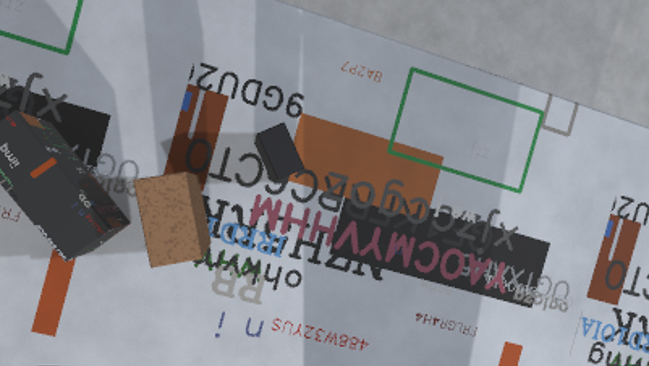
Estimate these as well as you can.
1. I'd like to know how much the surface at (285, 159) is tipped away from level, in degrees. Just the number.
0
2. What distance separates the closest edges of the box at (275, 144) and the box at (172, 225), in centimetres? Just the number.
4.4
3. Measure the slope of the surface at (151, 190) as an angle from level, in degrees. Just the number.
0
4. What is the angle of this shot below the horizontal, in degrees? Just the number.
82
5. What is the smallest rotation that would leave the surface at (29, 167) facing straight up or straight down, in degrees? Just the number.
0
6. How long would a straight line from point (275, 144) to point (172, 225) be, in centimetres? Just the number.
7.7
